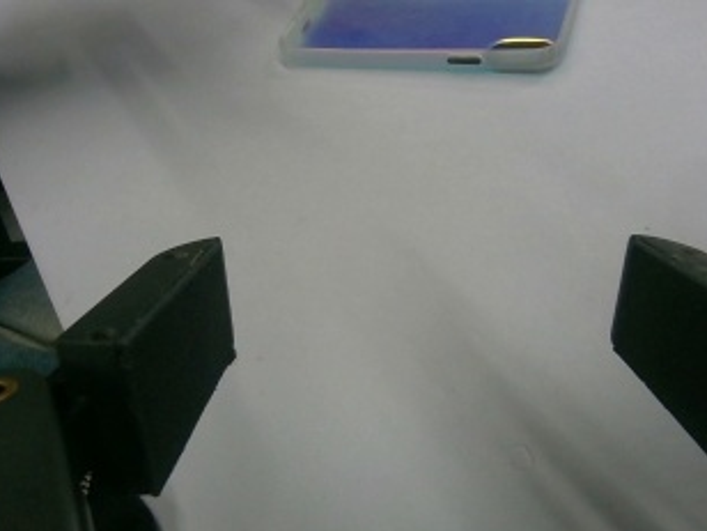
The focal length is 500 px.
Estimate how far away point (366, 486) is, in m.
0.15
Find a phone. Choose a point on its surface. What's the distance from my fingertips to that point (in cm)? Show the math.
Where the fingertips would meet: at (426, 304), depth ≈ 11.2 cm
Phone: at (490, 35), depth ≈ 24.2 cm
Forward = object depth - fingertip depth = 24.2 - 11.2 = 13.0 cm
Right of the fingertips ≈ 4.1 cm
Down from the fingertips ≈ -12.3 cm
Total distance = √(forward² + right² + down²) = √(13.0² + 4.1² + (-12.3)²) = 18.4 cm
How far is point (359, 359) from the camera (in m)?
0.17
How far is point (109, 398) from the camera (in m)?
0.07
